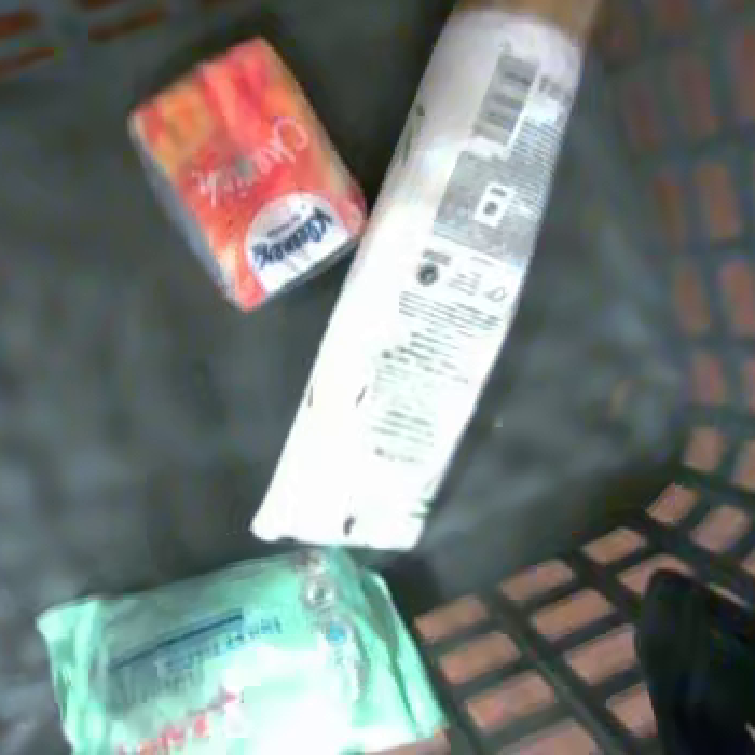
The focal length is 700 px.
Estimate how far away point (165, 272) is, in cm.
25.6
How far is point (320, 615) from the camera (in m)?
0.24
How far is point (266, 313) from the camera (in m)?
0.26
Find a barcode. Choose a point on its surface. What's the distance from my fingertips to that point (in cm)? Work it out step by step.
Where the fingertips would meet: at (290, 615), depth ≈ 9.5 cm
Barcode: at (514, 78), depth ≈ 22.4 cm
Ahead = object depth - fingertip depth = 22.4 - 9.5 = 12.9 cm
Right of the fingertips ≈ 7.1 cm
Down from the fingertips ≈ -12.7 cm
Distance = sqrt(ahead^2 + right^2 + down^2) = sqrt(12.9^2 + 7.1^2 + (-12.7)^2) = 19.4 cm
